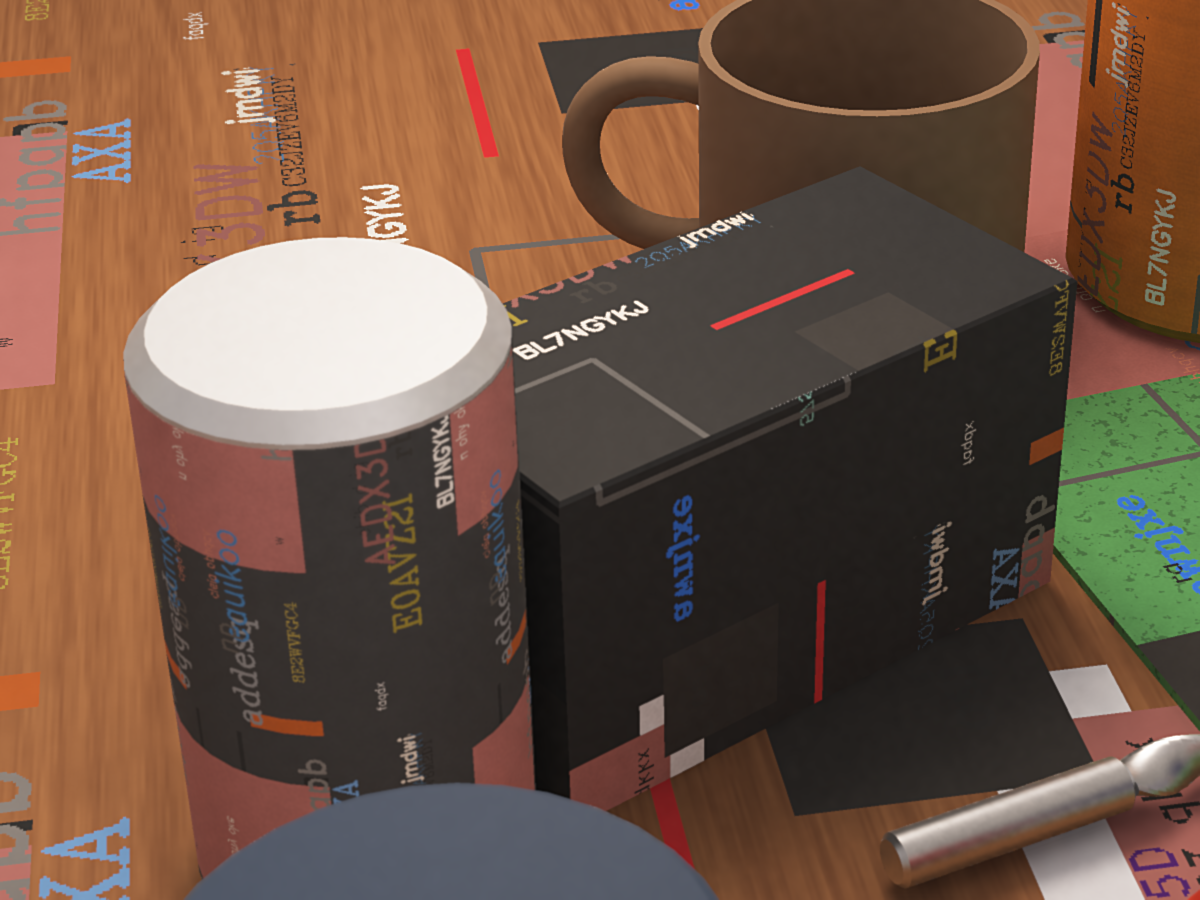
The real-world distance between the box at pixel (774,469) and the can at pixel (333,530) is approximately 10.9 cm.
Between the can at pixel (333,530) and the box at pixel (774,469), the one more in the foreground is the can.
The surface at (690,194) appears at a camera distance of 72.4 cm.
